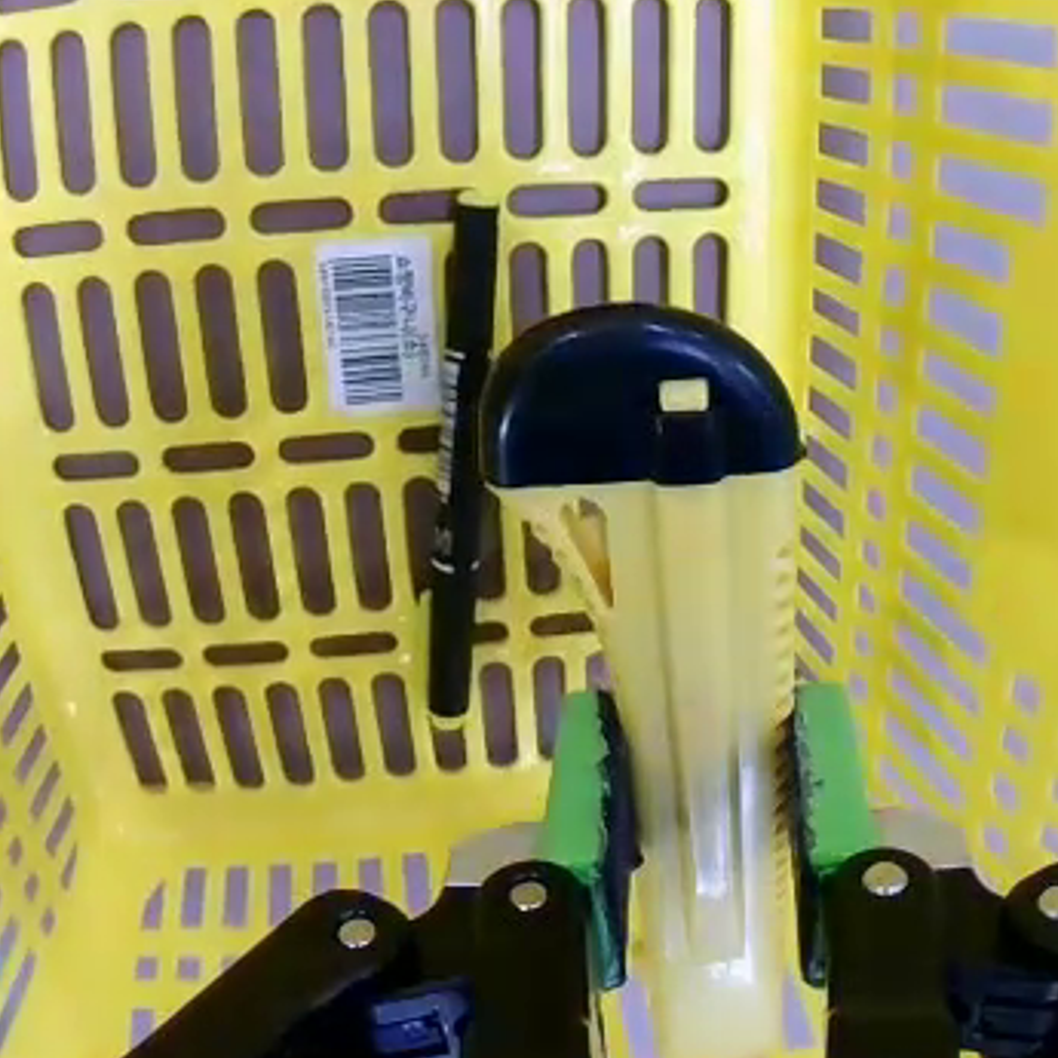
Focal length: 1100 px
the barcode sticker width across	2.5 centimeters
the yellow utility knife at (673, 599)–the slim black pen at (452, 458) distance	13.2 centimeters
